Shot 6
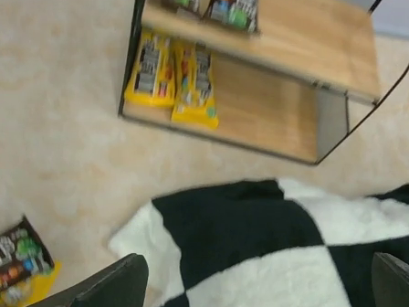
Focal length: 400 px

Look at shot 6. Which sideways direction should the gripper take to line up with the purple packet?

left

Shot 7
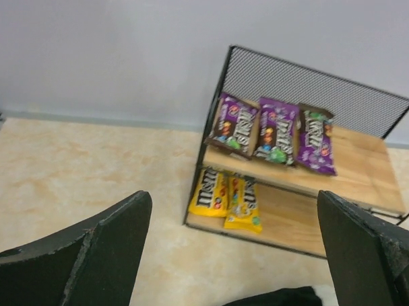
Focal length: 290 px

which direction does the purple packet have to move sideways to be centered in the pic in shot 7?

left

